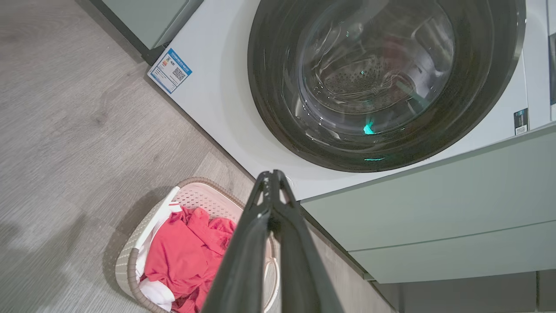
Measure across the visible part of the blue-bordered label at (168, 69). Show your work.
Actual size: about 6.9 cm
Edge pixels: (160, 61), (181, 82)
Size in the image = sqrt((181 - 160)^2 + (82 - 61)^2) = 30 px
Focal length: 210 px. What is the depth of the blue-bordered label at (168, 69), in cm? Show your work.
Distance from the camera = focal length * actual size / size in the image = 210 * 6.9 / 30 = 48.3 cm
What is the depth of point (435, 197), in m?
0.64
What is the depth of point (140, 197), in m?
0.46
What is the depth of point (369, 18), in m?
0.38
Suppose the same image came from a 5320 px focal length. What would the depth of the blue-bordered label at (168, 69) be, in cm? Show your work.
Distance from the camera = focal length * actual size / size in the image = 5320 * 6.9 / 30 = 1223.6 cm
